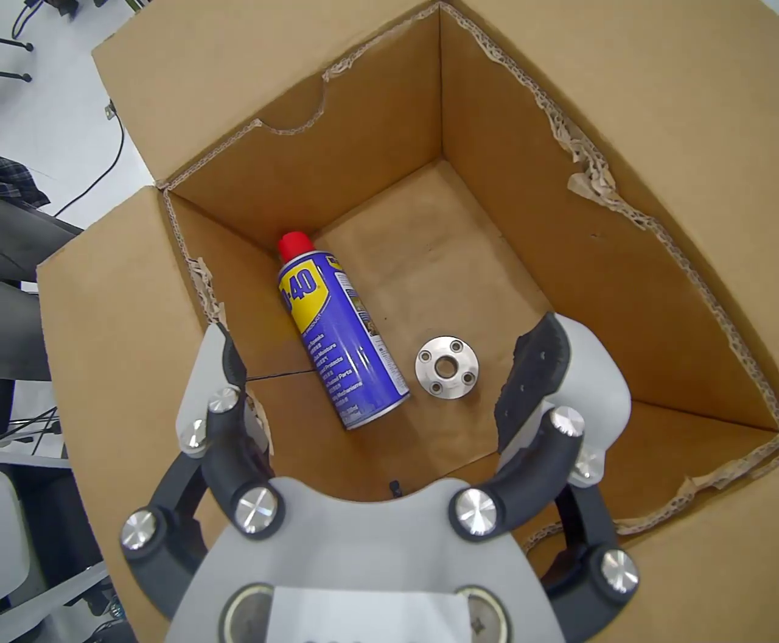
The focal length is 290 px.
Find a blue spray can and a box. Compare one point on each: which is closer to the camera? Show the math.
Blue spray can: pixel (339, 342), depth ≈ 24.5 cm
Box: pixel (548, 120), depth ≈ 15.1 cm
Depths: 15.1 < 24.5
Closer: box
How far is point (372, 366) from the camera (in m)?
0.24
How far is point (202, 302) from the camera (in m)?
0.18
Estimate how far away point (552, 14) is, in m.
0.14
